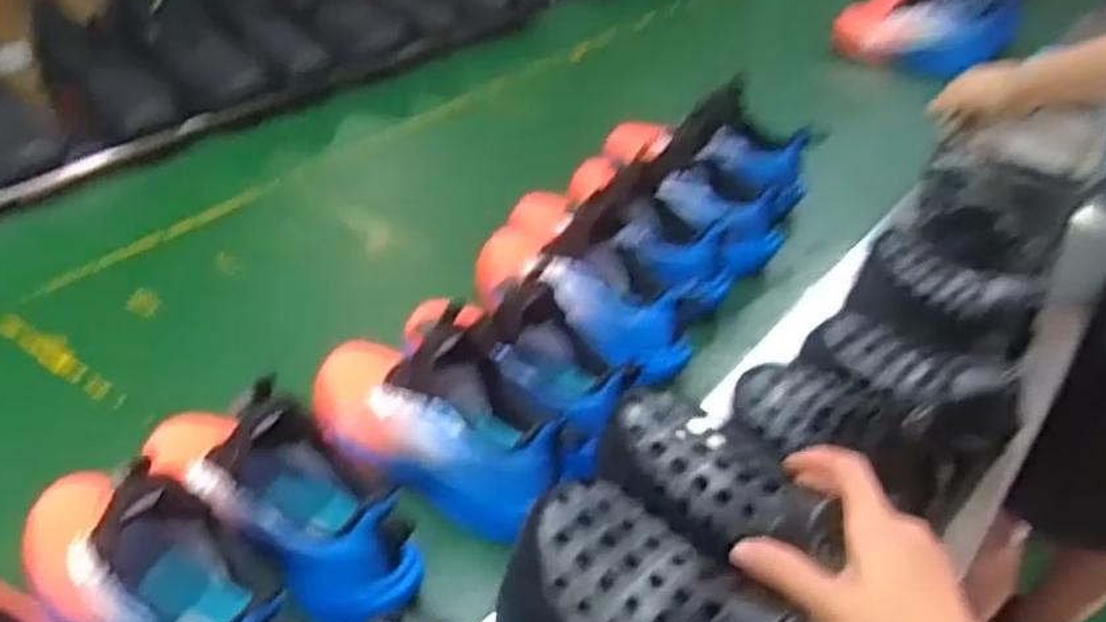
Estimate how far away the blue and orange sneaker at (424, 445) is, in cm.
69.1
